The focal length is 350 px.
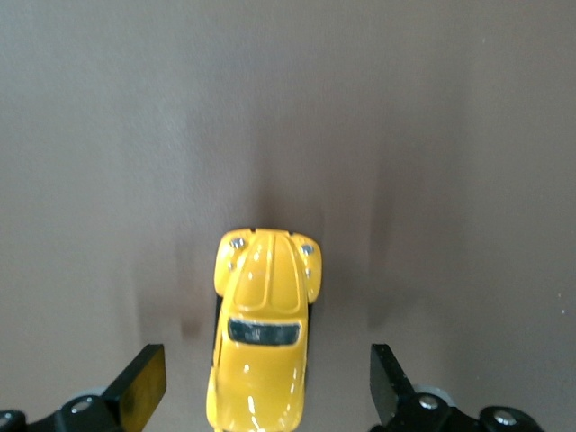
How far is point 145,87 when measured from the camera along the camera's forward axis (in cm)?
15.4

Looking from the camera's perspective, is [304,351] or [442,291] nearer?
[304,351]

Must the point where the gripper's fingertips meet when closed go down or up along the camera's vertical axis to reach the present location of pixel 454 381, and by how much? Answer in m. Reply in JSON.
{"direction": "down", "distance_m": 0.025}

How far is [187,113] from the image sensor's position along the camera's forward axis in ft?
0.515

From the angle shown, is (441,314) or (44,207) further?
(441,314)

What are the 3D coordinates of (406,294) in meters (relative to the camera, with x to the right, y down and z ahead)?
(0.059, 0.038, 0.178)

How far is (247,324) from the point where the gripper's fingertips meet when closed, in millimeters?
29

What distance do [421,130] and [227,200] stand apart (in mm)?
98

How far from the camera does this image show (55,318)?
16.6 cm

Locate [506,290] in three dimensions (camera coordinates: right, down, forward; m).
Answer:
(0.113, 0.037, 0.181)

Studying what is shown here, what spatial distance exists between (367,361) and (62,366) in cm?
15.3

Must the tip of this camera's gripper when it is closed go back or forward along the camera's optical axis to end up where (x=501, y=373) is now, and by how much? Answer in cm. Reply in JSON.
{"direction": "forward", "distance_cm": 2.4}

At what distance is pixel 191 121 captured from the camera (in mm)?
158

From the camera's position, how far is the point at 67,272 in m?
0.163

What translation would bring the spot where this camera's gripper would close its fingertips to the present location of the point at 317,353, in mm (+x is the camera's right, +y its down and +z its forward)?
(24, 7, 15)

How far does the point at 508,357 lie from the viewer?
7.38 inches

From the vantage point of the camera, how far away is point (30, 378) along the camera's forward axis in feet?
0.555

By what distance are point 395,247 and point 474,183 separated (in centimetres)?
5.0

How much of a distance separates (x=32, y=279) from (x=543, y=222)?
9.94 inches

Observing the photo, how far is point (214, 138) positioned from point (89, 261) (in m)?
0.083

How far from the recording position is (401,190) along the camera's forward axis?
169 mm

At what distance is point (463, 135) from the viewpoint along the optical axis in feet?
0.550

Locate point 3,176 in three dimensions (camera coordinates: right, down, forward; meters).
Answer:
(-0.129, -0.019, 0.155)
